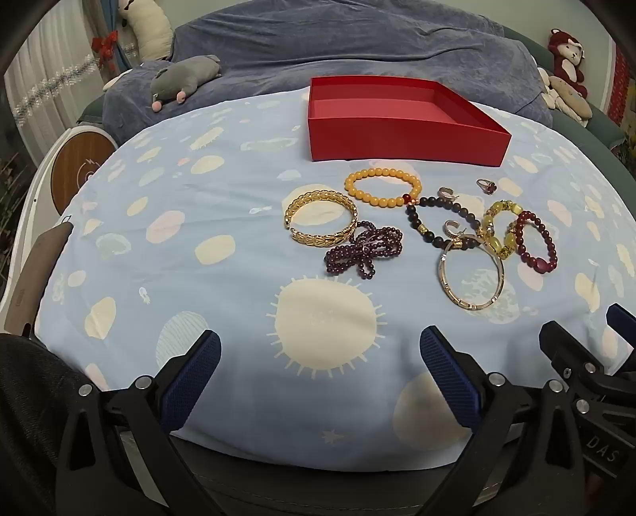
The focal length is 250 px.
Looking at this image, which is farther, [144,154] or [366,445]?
[144,154]

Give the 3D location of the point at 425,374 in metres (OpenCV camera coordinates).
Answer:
(0.060, 0.065, 0.117)

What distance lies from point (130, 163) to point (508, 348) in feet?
1.894

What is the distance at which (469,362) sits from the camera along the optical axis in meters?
0.073

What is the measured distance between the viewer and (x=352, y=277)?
0.524 ft

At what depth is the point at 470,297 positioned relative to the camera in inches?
5.61

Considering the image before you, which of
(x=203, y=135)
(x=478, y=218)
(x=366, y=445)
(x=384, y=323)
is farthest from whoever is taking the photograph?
(x=203, y=135)

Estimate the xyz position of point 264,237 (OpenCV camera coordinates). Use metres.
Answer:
(-0.043, -0.016, 0.188)

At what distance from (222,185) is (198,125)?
0.263 m

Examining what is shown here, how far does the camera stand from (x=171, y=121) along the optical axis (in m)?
0.455

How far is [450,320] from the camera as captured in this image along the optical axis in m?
0.134

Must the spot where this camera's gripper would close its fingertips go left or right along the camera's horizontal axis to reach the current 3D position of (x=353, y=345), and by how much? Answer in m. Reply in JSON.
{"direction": "right", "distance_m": 0.020}

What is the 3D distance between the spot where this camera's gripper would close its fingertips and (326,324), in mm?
13

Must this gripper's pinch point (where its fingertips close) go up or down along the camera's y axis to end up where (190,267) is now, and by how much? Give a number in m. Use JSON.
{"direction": "up", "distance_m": 0.027}

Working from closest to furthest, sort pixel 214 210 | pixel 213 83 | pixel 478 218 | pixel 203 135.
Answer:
pixel 478 218 → pixel 214 210 → pixel 203 135 → pixel 213 83

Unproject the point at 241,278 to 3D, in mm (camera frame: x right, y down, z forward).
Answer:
(-54, 15, 166)

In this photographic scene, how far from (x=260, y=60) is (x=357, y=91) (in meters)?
1.053

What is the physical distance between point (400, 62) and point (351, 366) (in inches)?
53.89

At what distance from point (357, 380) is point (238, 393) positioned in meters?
0.068

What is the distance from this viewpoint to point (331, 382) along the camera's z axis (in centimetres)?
12.0

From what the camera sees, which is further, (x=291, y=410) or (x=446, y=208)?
(x=446, y=208)

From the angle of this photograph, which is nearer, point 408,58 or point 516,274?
point 516,274

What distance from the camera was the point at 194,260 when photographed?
0.180 meters

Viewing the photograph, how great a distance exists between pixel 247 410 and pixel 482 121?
0.406m

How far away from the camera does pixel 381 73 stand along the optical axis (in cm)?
73.8

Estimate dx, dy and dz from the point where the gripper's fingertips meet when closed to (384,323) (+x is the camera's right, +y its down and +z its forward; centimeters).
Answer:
(3.9, 0.4, 0.8)

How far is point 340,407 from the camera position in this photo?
0.111 metres
